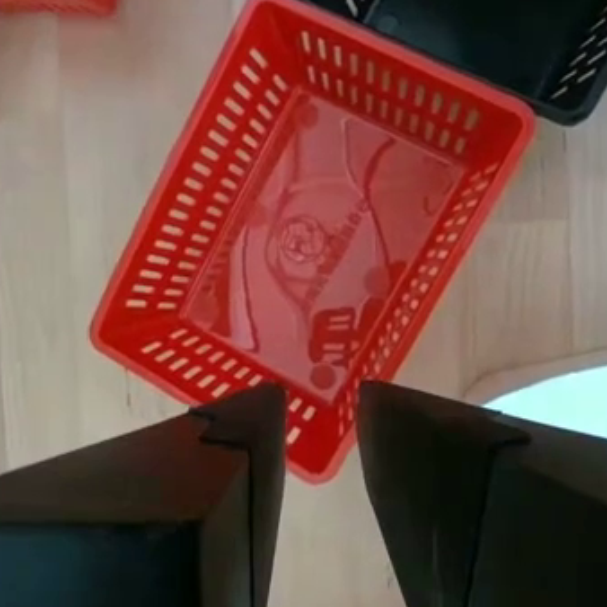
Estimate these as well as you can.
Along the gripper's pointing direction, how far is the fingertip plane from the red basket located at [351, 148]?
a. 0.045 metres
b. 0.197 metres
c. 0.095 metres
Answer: b
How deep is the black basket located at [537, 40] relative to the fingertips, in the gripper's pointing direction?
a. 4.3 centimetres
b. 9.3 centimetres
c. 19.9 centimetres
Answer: c
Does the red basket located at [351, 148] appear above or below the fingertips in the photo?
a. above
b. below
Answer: a
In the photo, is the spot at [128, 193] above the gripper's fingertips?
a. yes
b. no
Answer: a
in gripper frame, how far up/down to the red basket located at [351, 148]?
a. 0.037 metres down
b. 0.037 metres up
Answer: b
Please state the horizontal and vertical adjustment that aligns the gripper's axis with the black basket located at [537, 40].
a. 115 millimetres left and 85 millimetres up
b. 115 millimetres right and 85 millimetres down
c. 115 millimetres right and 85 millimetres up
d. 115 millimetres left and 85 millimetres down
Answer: c
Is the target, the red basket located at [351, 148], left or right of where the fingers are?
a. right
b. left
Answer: a
